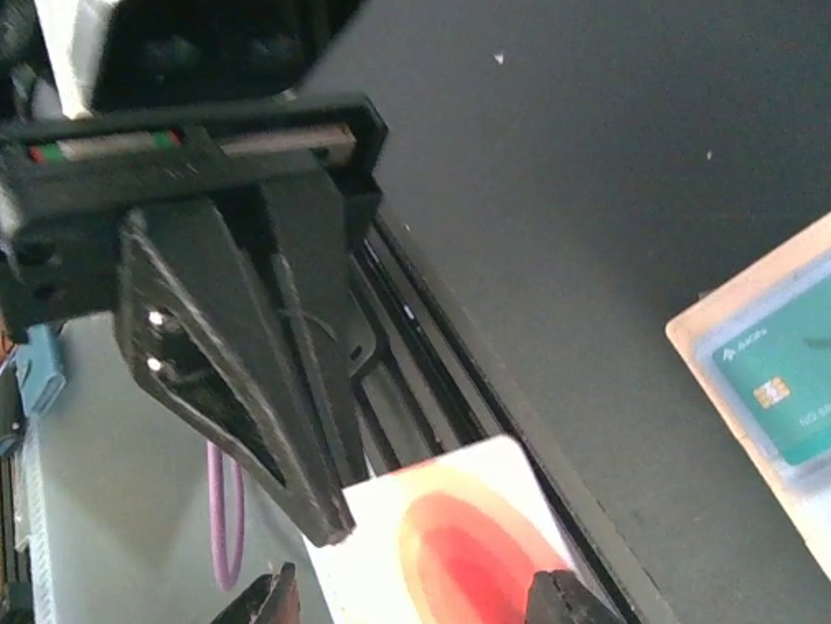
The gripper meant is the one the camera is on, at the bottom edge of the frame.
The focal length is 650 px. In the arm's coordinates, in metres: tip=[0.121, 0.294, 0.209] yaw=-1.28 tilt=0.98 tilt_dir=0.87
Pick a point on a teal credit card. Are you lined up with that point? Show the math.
Teal credit card: at (818, 364)
Where the gripper would land if lowered straight down: (474, 601)
Offset right in the image ≈ 0.038 m
Offset up in the image ≈ 0.081 m
Image right, in the arm's axes = (cos(yaw), sin(yaw)) = (cos(-1.28), sin(-1.28)) = (0.287, -0.958)
Image up, in the arm's axes = (-sin(yaw), cos(yaw)) = (0.958, 0.287)
Move = offset right × image right + offset up × image up = 0.038 × (0.287, -0.958) + 0.081 × (0.958, 0.287) = (0.089, -0.013) m
New position = tip + move = (0.121, 0.294) + (0.089, -0.013) = (0.210, 0.281) m
Length of the move = √(0.089² + (-0.013)²) = 0.090 m
Lined up (within 0.02 m)? 0.090 ≥ 0.02, so no
